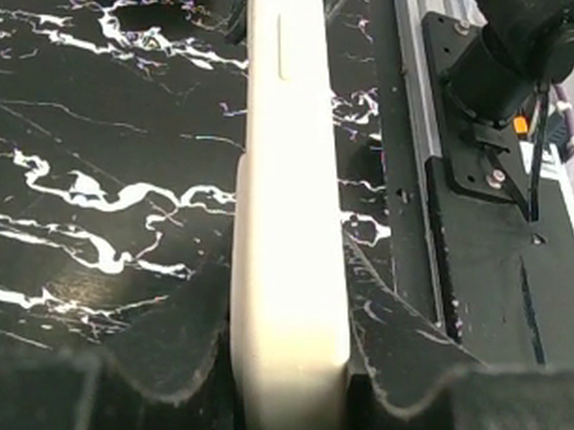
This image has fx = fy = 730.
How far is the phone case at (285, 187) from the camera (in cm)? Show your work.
Physical size ≈ 1.3 cm
Edges: (238, 187), (337, 187)
Apparent size = 337 - 238 = 99 px
Depth = focal length × physical size / apparent size = 730 × 1.3 / 99 = 9.6 cm
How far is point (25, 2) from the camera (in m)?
0.495
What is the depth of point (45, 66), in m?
0.468
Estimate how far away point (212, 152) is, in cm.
47.8
